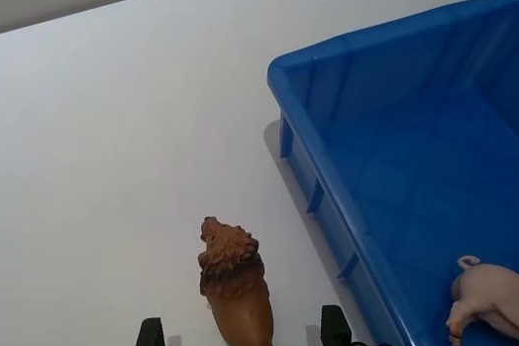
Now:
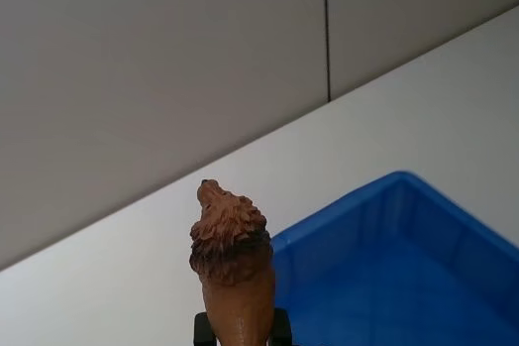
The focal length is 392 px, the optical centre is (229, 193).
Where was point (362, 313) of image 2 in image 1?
[406, 164]
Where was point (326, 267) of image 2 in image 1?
[376, 104]
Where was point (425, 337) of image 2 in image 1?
[475, 203]
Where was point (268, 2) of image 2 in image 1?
out of view
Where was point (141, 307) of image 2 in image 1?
[141, 110]
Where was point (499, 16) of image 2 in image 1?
out of view
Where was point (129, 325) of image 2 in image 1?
[124, 126]
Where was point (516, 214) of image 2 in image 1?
out of view
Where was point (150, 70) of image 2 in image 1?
out of view
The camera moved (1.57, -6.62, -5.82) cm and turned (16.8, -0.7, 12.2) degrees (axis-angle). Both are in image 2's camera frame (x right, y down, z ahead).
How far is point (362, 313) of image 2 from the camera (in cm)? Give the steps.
Match in image 1: (406, 164)
Lens distortion: small
Without the rotation = (406, 164) rotated by (-16.8, 0.7, -12.2) degrees = (415, 241)
Parallax in y = 241 - 313 = -72 px
Pixels from centre = 241 - 193 = 48 px
Depth = (focal length * move down - pixels from centre * move ahead) / parallax = (392 * (-6.62) - 48 * (-5.82)) / (-72) = (-2595.04 - (-279.36)) / (-72) = -2315.68 / (-72) = 32.2 cm
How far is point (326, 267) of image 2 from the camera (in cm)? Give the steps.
Match in image 1: (376, 104)
Lens distortion: small
Without the rotation = (376, 104) rotated by (-16.8, 0.7, -12.2) degrees = (367, 191)
Parallax in y = 191 - 267 = -76 px
Pixels from centre = 191 - 193 = -2 px
Depth = (focal length * move down - pixels from centre * move ahead) / parallax = (392 * (-6.62) - (-2) * (-5.82)) / (-76) = (-2595.04 - 11.64) / (-76) = -2606.68 / (-76) = 34.3 cm
